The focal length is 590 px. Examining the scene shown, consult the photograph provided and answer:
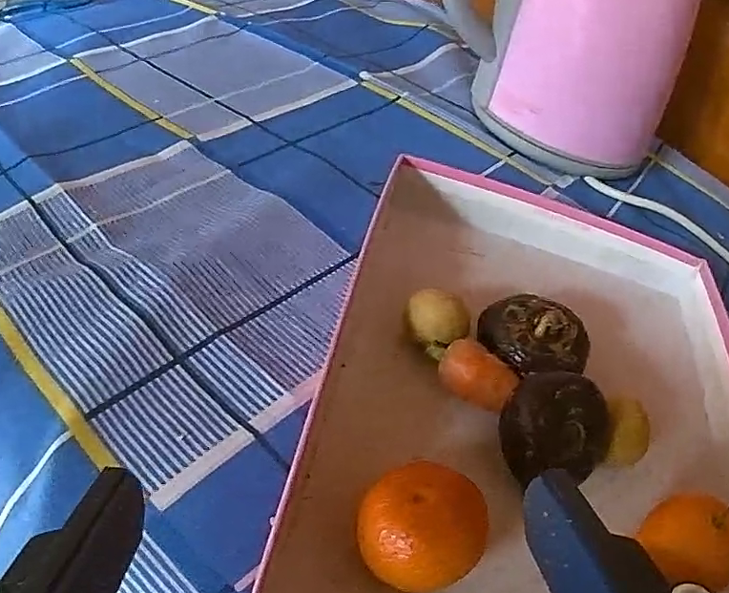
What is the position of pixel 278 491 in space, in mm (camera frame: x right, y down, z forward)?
(-27, 62, 178)

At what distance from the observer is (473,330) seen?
249 mm

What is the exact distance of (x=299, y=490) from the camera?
0.548 ft

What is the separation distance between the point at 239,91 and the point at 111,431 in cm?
27.6

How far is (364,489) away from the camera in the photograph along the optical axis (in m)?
0.186

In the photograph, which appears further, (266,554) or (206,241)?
(206,241)

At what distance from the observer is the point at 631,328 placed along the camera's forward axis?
27.5 cm

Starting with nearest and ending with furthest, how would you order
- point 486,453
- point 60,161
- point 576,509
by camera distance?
point 576,509, point 486,453, point 60,161

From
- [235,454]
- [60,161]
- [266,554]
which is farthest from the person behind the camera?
[60,161]

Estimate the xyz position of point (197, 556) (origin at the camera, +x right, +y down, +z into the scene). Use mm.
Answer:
(-49, 78, 158)

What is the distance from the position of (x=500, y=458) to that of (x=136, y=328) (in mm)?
144

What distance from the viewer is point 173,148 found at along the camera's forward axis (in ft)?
1.036

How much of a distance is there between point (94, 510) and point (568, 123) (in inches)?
14.22

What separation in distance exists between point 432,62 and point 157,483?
16.64 inches

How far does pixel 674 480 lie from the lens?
213mm

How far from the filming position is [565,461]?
185 mm

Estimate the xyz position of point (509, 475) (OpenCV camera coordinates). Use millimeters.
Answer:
(53, 64, 201)

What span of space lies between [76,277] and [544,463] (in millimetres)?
195

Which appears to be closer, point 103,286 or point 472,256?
point 103,286

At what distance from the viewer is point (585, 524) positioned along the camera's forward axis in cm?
9.1

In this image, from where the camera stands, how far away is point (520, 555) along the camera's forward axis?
17.9 centimetres

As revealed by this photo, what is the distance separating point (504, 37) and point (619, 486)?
289mm

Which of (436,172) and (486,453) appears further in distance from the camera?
(436,172)
